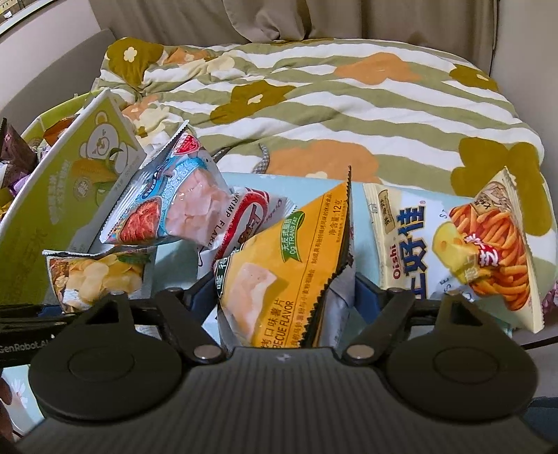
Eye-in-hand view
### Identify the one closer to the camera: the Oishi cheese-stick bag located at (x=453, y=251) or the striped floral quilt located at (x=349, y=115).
The Oishi cheese-stick bag.

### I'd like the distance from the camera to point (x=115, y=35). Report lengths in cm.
107.4 centimetres.

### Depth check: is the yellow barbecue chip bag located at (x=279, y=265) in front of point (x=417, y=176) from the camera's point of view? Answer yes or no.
Yes.

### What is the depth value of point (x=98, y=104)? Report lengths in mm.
214 millimetres.

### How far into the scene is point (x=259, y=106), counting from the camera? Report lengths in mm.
661 millimetres.

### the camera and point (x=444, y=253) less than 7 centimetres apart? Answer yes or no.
No.

